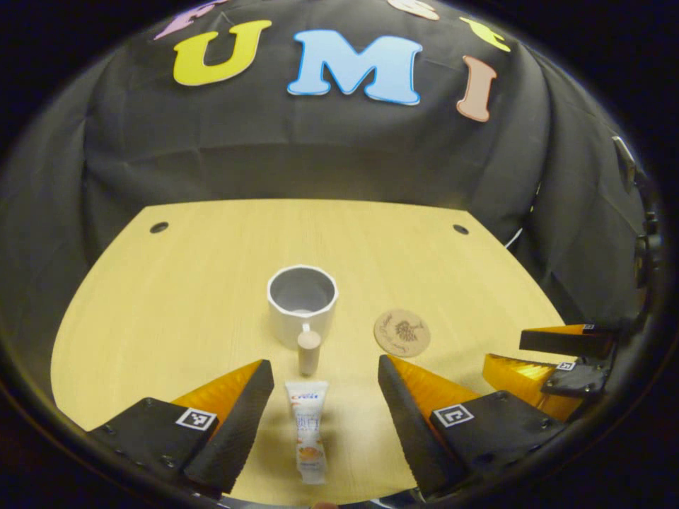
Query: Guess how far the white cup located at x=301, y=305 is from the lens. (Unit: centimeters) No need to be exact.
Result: 30 cm, roughly.
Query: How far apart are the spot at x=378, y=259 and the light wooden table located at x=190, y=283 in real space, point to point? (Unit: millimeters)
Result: Around 346 mm.
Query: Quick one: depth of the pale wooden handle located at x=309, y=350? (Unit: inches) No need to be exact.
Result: It's about 7 in away.
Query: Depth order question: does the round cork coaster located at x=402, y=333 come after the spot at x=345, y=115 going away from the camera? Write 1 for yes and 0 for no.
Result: 0
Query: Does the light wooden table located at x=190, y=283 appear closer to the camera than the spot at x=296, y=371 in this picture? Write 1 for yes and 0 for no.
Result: 0
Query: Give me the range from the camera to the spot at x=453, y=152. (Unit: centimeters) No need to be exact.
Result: Somewhere near 56 cm.
